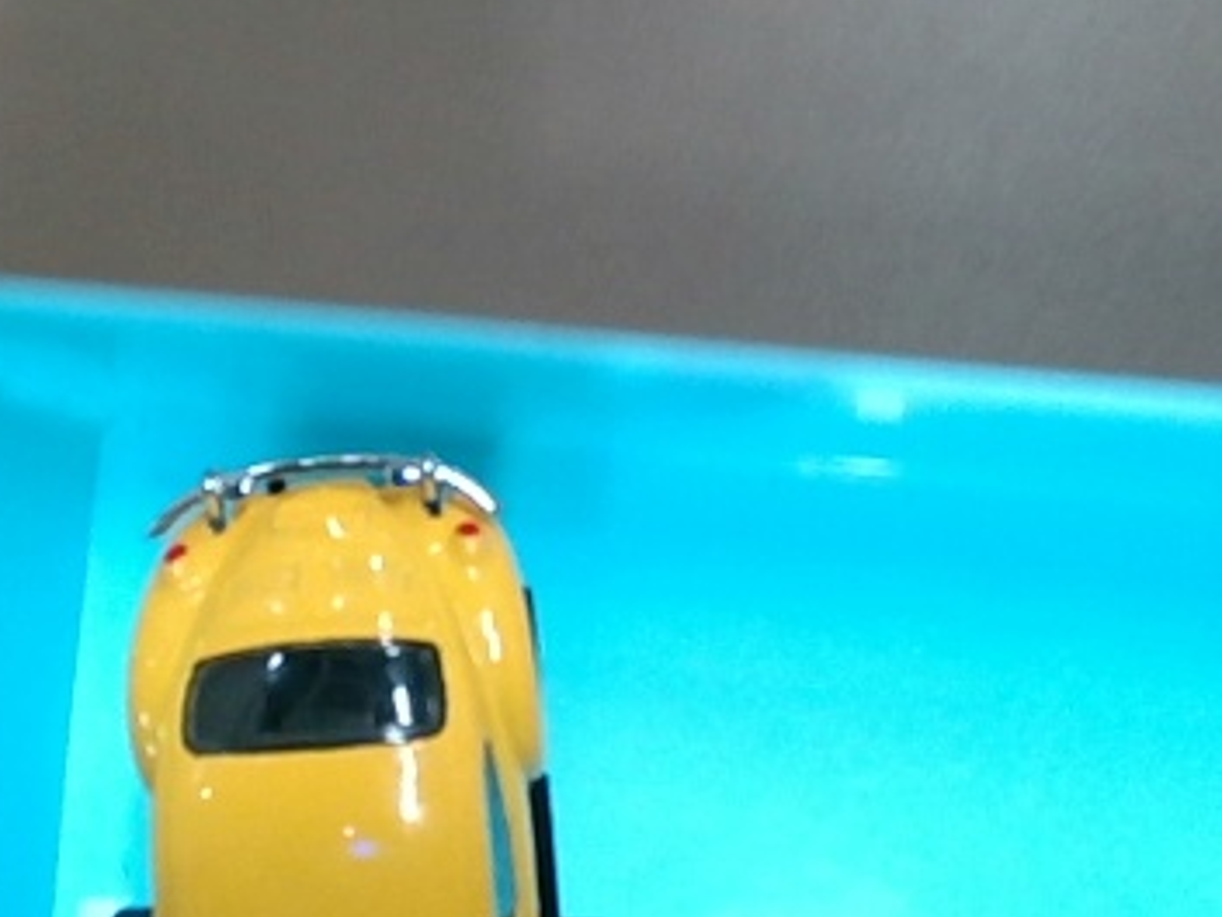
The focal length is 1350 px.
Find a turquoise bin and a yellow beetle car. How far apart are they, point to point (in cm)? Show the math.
Turquoise bin: at (1053, 752), depth ≈ 28.1 cm
Yellow beetle car: at (335, 682), depth ≈ 13.6 cm
Difference in the image plane ≈ 14.2 cm
Depth difference = 28.1 - 13.6 = 14.5 cm
Straight-line distance = √(difference in the image plane² + depth difference²) = √(14.2² + 14.5²) = 20.3 cm
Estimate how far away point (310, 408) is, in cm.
28.4
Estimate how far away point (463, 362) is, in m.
0.233
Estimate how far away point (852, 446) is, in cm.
27.5
